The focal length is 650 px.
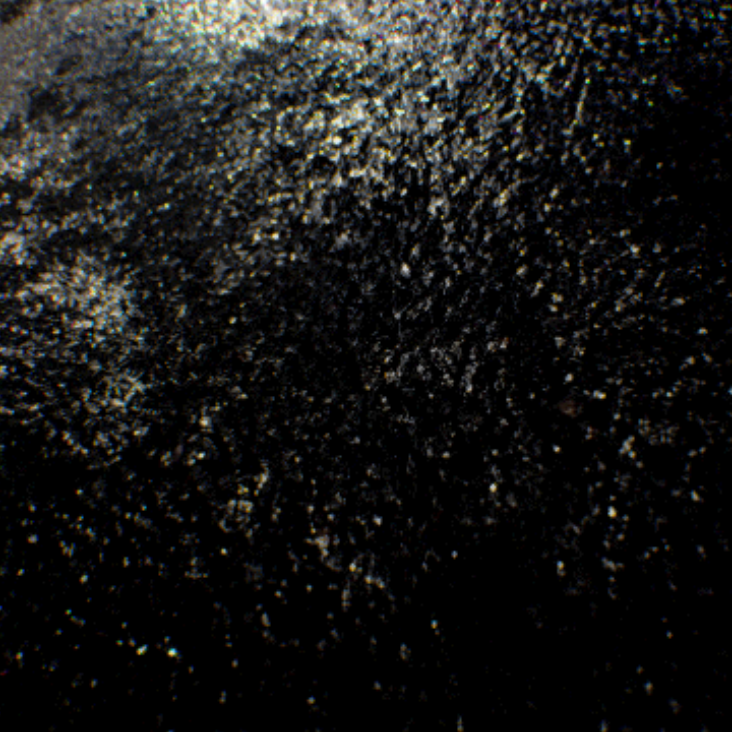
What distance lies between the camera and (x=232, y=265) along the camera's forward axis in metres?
1.24

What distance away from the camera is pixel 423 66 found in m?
1.39

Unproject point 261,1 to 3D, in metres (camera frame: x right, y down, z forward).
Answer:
(-0.29, -1.07, 1.95)

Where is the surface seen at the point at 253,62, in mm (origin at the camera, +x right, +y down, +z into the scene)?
(-281, -789, 1729)

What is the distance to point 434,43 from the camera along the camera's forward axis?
4.68 ft

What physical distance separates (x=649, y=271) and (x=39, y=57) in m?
2.38

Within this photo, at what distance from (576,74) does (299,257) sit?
0.61 metres

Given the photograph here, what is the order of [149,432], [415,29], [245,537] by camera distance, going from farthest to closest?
[415,29] → [149,432] → [245,537]

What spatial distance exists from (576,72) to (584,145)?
0.22 m

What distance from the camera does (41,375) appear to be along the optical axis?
1283 mm

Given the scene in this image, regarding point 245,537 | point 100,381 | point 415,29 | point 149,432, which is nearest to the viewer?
point 245,537

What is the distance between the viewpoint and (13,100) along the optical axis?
2.26 m

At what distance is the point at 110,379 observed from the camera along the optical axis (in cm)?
119

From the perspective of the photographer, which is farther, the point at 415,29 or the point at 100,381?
the point at 415,29

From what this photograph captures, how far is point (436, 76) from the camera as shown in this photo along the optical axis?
1347 millimetres

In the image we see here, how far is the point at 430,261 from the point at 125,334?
1.95ft

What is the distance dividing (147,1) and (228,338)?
1.80 m

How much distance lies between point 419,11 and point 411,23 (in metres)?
0.05

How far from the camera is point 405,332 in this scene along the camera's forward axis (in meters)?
0.97

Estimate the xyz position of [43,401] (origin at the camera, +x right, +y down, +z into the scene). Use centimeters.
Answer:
(-57, 6, 123)

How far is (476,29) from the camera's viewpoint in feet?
4.57

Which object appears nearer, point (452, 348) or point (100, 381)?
point (452, 348)

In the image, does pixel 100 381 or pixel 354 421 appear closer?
pixel 354 421
